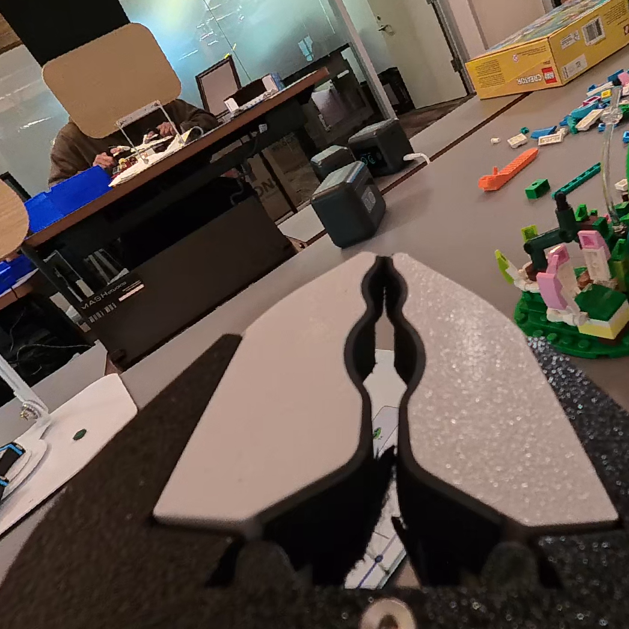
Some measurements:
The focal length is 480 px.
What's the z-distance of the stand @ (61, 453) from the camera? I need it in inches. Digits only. 16.6
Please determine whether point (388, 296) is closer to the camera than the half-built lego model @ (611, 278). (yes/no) Yes
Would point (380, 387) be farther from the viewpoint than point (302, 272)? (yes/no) No
